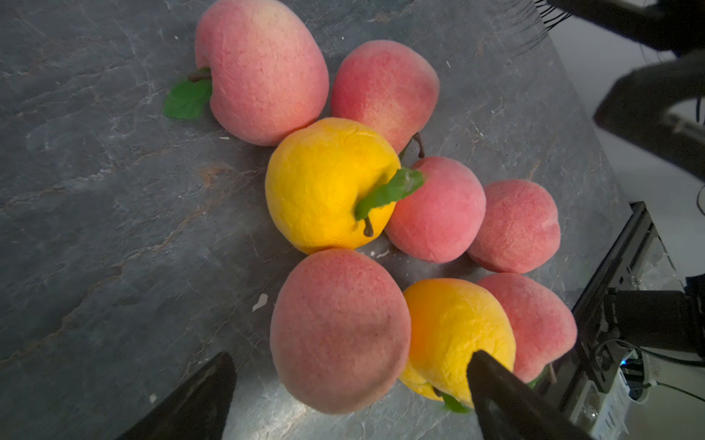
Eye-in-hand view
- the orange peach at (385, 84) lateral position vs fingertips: 2.1 cm to the right
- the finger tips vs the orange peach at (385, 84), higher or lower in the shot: lower
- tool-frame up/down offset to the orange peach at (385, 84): 9.1 cm up
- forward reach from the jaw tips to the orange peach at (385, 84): 10.6 cm
